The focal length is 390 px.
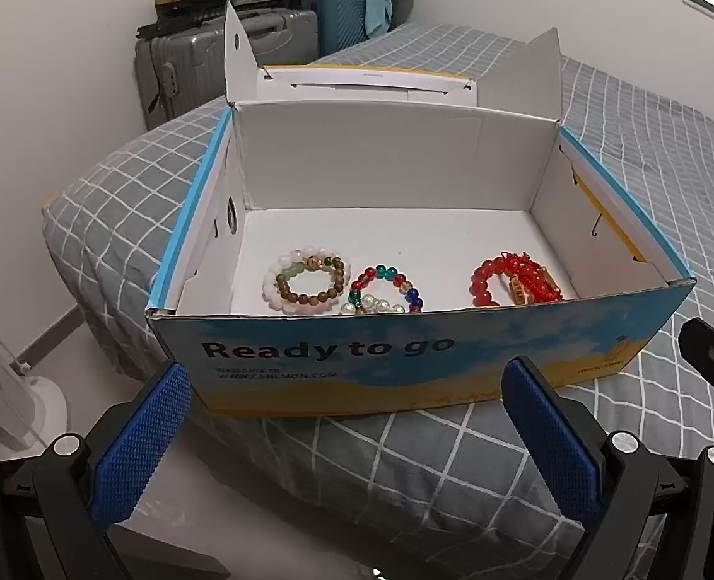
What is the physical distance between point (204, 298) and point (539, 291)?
10.85 inches

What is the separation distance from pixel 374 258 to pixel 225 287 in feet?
0.447

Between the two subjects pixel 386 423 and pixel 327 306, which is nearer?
pixel 386 423

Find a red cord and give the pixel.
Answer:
(518,280)

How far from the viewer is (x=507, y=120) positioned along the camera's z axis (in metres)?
0.336

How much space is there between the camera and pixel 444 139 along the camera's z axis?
0.350m

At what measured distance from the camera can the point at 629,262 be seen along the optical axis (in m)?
0.264

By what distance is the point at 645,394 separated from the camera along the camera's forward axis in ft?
0.843

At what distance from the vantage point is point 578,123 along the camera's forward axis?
2.363ft

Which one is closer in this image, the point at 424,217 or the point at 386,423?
the point at 386,423

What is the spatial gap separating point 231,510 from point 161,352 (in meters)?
0.527

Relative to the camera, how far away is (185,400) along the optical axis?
106 millimetres

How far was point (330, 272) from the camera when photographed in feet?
1.095

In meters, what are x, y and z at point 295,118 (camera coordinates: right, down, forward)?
(-0.055, -0.152, 0.319)

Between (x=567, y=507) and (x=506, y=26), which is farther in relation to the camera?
(x=506, y=26)

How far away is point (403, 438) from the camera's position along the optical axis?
25.3cm

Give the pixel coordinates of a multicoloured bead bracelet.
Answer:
(385, 287)

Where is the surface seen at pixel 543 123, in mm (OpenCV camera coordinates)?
(194, -166, 339)

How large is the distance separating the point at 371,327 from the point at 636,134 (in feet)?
3.218
